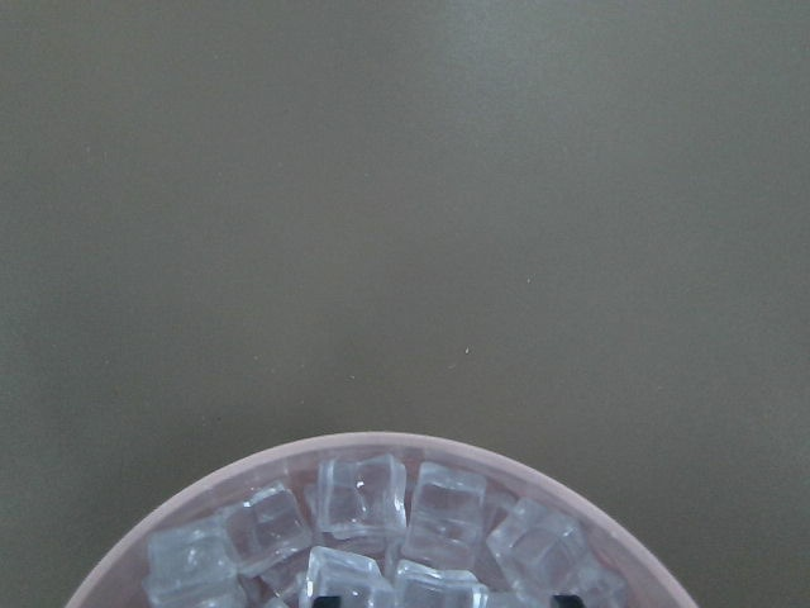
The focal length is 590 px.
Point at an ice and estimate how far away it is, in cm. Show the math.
Pixel: (446, 528)
Edges: (437, 567), (457, 470)
Span in the image = sqrt((457 - 437)^2 + (567 - 470)^2) = 99 px
Real span: about 2.9 cm
Distance = focal length * real span / span in the image = 590 * 2.9 / 99 = 17.3 cm
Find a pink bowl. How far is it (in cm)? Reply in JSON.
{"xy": [110, 585], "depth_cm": 16.5}
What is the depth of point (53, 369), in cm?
27.7
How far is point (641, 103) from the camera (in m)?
0.28
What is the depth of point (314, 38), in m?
0.30
